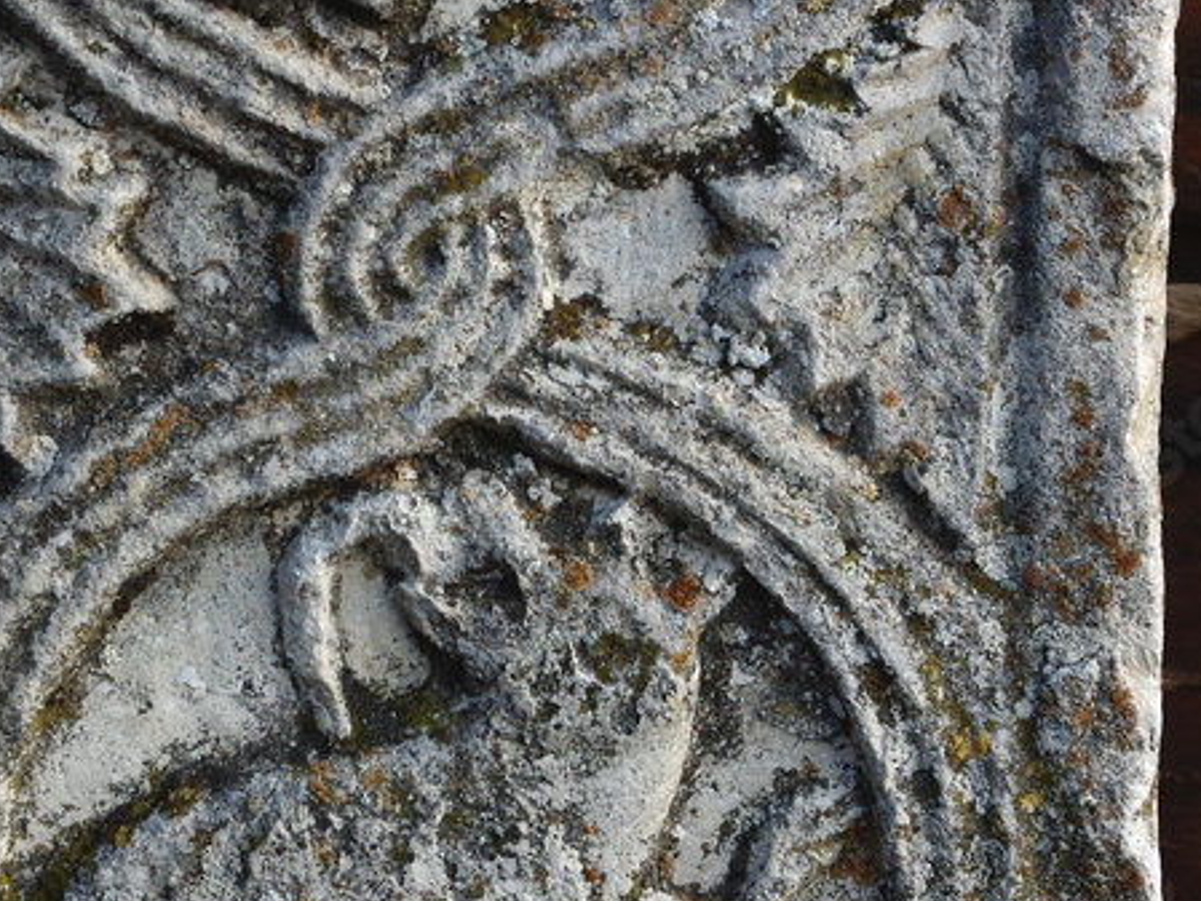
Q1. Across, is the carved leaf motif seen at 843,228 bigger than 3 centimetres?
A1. Yes.

